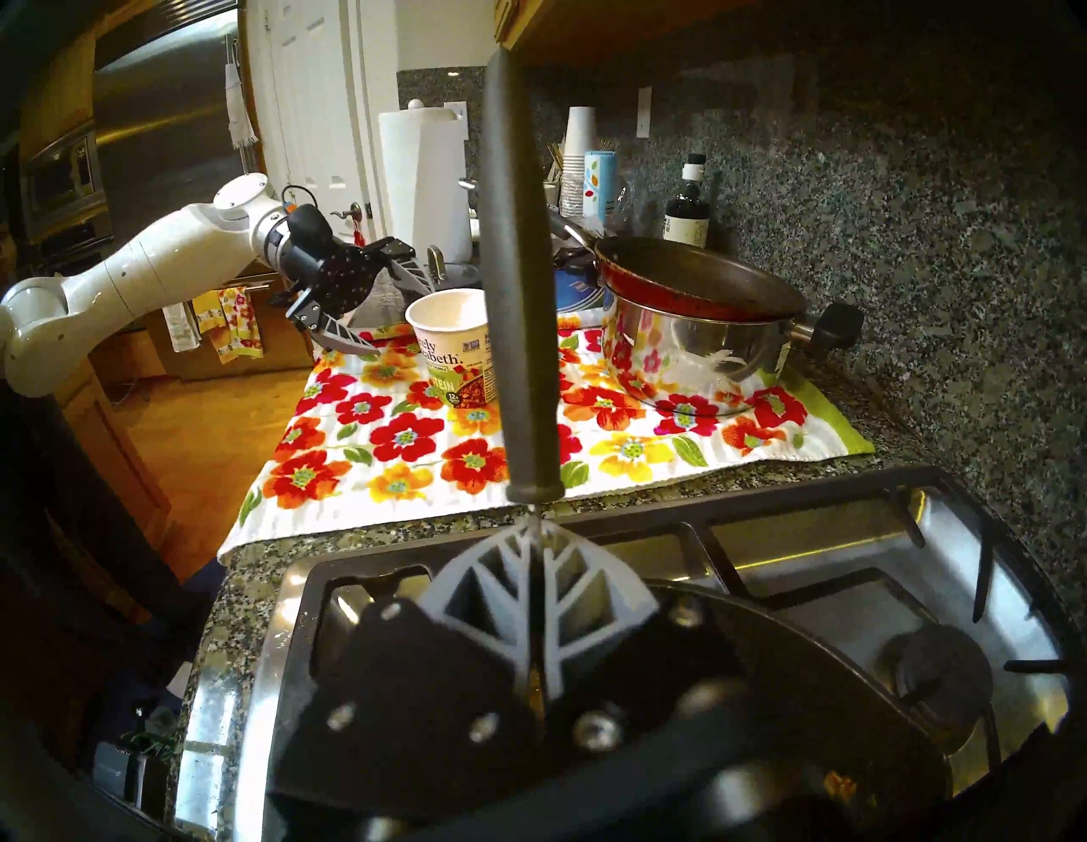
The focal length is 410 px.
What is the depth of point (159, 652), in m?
0.898
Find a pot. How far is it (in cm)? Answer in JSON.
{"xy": [662, 355], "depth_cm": 36.7}
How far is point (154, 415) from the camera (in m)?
1.981
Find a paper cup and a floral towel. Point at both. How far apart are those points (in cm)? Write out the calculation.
Paper cup: at (447, 355), depth ≈ 36.7 cm
Floral towel: at (371, 451), depth ≈ 35.4 cm
Gap in the image plane ≈ 10.6 cm
Depth gap = 36.7 - 35.4 = 1.3 cm
Distance = sqrt(gap in the image plane^2 + depth gap^2) = sqrt(10.6^2 + 1.3^2) = 10.7 cm
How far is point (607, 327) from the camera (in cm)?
42.3
